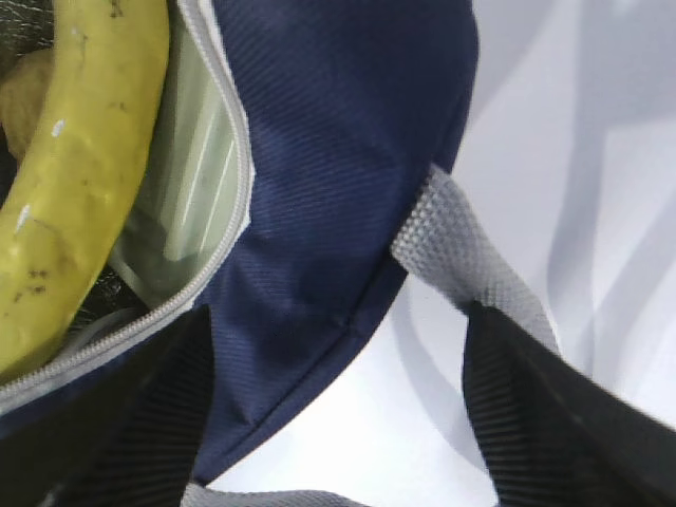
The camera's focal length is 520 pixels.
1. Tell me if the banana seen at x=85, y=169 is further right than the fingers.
No
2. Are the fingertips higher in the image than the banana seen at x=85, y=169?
No
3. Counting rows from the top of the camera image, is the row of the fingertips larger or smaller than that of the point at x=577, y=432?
Smaller
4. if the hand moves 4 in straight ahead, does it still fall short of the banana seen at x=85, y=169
No
